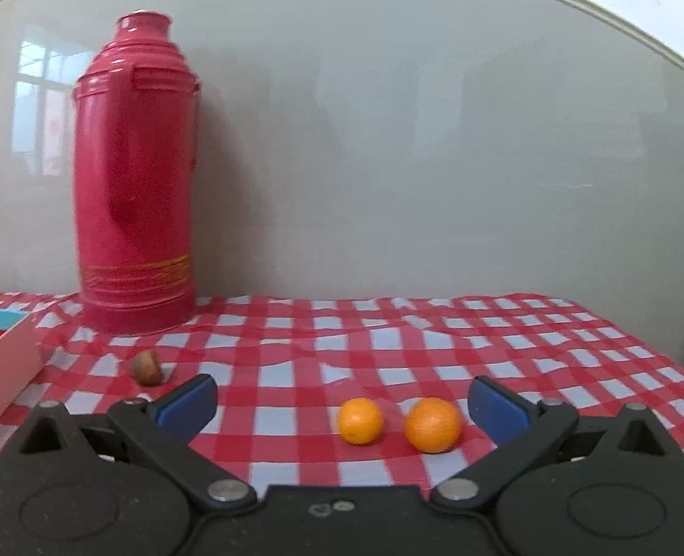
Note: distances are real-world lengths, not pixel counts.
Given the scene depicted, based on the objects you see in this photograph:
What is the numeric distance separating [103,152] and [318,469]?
0.345m

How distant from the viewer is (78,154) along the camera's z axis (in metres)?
0.335

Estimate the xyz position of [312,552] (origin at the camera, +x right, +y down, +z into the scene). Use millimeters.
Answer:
(-4, 37, 43)

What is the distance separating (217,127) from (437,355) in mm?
397

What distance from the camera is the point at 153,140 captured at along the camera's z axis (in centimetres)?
34.3

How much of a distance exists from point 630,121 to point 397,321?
1.960ft

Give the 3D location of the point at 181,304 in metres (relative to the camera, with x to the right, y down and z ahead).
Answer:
(-0.185, 0.030, 0.421)

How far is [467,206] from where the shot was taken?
1.802ft

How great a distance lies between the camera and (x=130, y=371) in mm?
312

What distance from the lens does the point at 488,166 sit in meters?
0.537

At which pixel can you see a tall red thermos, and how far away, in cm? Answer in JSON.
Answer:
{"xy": [135, 178], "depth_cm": 33.9}

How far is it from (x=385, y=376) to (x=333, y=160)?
0.302m

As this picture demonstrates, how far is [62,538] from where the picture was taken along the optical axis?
0.116 feet

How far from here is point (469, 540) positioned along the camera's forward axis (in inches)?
1.73

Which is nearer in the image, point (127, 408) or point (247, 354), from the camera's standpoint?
point (127, 408)

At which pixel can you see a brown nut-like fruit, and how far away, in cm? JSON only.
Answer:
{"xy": [147, 366], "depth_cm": 28.9}

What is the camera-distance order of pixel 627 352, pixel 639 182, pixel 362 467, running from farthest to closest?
pixel 639 182 > pixel 627 352 > pixel 362 467

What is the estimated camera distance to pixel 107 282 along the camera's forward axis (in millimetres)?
362

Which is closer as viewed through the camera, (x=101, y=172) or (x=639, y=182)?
(x=101, y=172)
